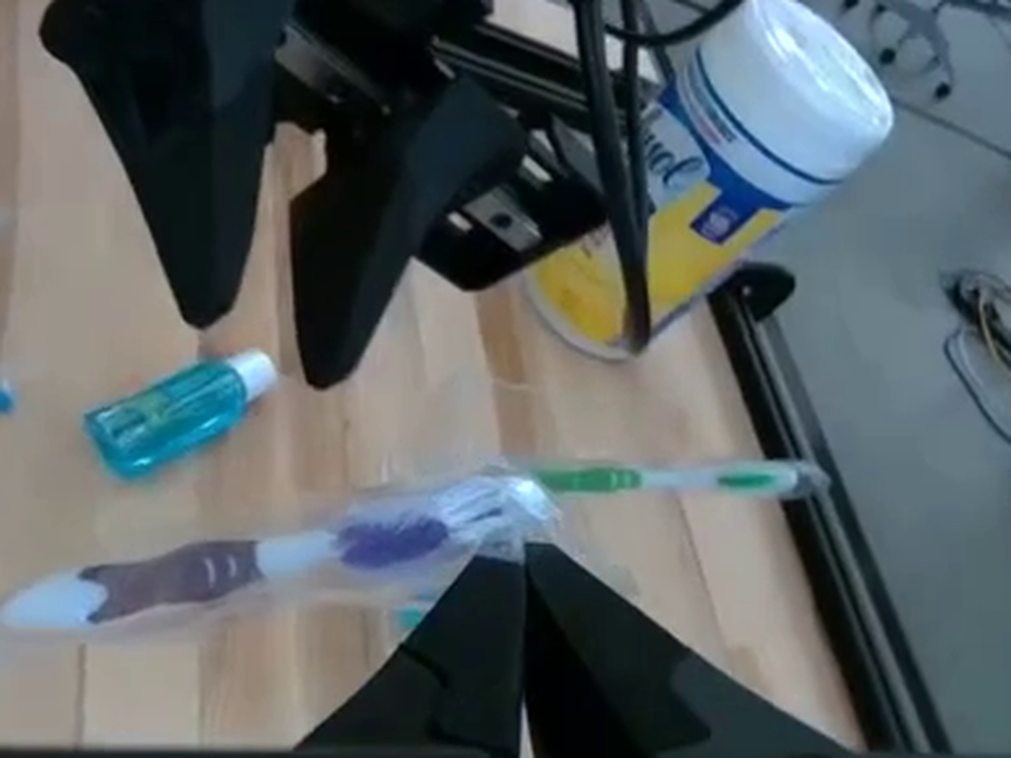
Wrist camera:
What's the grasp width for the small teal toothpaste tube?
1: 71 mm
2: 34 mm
2
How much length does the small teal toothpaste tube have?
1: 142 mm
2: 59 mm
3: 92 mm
3
